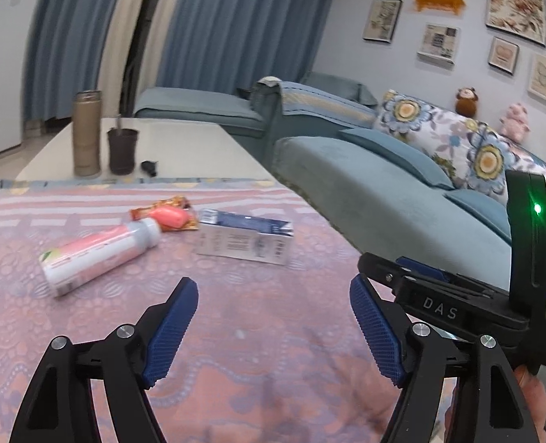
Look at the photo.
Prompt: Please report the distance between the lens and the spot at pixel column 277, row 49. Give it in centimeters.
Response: 205 centimeters.

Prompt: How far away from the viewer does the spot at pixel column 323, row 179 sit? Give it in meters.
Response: Roughly 0.96 meters from the viewpoint.

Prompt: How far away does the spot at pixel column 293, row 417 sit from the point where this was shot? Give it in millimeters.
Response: 179 millimeters.

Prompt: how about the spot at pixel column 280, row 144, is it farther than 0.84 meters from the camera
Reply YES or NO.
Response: YES

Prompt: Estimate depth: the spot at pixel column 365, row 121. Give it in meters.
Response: Maybe 1.38 meters.

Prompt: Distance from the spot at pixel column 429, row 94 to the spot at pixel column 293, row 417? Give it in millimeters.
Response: About 1819 millimeters apart.

